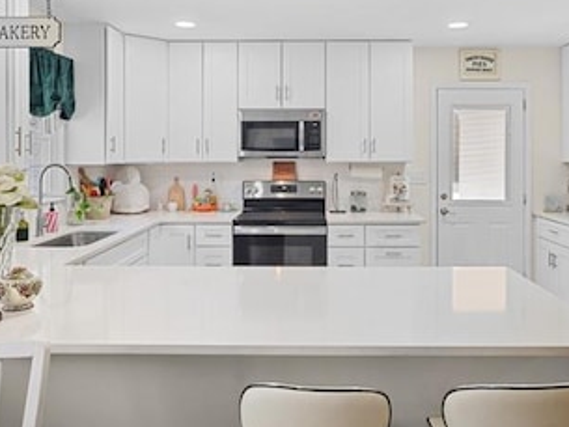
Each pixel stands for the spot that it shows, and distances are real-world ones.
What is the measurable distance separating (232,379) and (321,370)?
0.94ft

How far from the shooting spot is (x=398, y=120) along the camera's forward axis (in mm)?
5562

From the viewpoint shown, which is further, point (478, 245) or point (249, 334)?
point (478, 245)

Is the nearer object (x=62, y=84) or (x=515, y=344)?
(x=515, y=344)

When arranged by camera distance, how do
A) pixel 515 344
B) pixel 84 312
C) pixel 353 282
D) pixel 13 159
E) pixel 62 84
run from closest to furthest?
1. pixel 515 344
2. pixel 84 312
3. pixel 353 282
4. pixel 13 159
5. pixel 62 84

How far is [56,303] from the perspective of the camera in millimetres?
2524

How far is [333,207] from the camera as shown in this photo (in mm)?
5968

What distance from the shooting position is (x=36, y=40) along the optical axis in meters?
2.27

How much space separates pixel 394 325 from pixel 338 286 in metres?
0.62

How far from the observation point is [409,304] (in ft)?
7.92

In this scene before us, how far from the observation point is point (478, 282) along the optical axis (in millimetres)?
2782

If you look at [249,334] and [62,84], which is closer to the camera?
[249,334]

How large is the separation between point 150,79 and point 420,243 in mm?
2717

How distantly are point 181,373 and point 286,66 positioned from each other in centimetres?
371

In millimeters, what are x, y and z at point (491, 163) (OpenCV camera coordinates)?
(1883, -459, 6103)

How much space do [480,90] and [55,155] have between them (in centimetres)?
366

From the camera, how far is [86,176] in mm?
5478

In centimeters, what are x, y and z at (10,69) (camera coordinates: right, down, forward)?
(-133, -70, 333)

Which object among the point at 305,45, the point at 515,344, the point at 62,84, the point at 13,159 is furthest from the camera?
the point at 305,45

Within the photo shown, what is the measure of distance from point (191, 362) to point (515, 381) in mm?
1038

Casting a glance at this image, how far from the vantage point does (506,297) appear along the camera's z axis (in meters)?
2.52

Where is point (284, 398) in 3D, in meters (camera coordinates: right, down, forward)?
(0.00, 0.46, 1.76)

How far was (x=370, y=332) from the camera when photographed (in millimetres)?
2062
